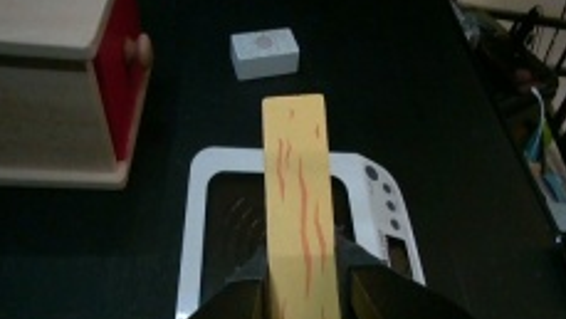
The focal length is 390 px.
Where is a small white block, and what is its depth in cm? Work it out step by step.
Position in the image: (265, 50)
Opposite edges: (231, 58), (297, 49)
Span in the image = sqrt((297 - 231)^2 + (58 - 49)^2) = 67 px
Actual span ≈ 7.1 cm
Depth = focal length * actual span / span in the image = 390 * 7.1 / 67 = 41.3 cm
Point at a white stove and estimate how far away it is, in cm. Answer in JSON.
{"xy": [369, 223], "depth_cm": 29.5}
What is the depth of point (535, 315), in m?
0.31
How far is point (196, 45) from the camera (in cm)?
43.7
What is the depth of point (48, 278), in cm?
28.1
